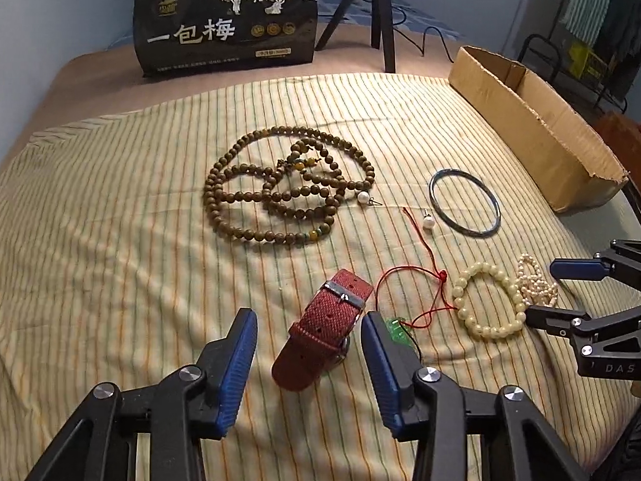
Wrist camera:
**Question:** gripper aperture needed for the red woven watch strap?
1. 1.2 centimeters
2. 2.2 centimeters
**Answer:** 2

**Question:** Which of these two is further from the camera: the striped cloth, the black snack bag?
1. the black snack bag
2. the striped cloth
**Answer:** 1

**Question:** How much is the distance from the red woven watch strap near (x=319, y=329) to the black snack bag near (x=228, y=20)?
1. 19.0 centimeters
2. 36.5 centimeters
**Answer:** 2

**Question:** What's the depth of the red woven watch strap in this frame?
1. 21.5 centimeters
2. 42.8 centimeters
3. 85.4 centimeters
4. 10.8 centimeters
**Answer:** 4

